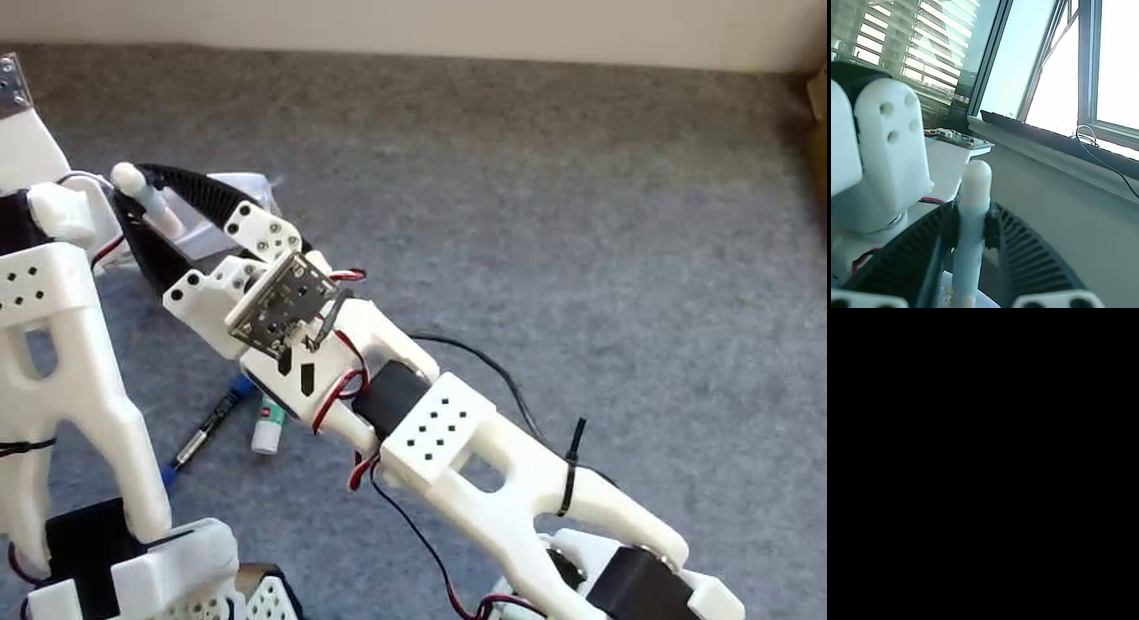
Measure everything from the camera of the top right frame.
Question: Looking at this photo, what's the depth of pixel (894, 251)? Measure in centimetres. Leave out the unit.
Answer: 9.3

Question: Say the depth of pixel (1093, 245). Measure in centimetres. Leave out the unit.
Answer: 45.1

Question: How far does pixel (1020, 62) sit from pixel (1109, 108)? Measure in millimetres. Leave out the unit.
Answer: 312

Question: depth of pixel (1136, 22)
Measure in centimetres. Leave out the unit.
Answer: 70.4

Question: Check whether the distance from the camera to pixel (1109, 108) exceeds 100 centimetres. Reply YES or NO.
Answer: NO

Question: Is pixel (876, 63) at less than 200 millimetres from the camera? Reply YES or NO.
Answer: NO

